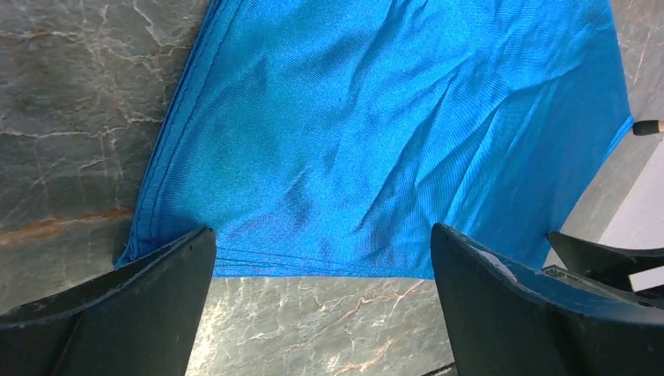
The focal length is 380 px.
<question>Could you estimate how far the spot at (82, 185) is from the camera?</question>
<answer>11.4 cm</answer>
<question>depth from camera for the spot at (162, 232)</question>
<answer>13.8 cm</answer>
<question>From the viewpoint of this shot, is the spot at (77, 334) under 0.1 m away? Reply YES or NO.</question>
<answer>YES</answer>
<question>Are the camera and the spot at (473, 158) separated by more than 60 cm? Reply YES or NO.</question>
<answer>NO</answer>
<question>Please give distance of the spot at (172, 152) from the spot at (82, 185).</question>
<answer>2.8 cm</answer>
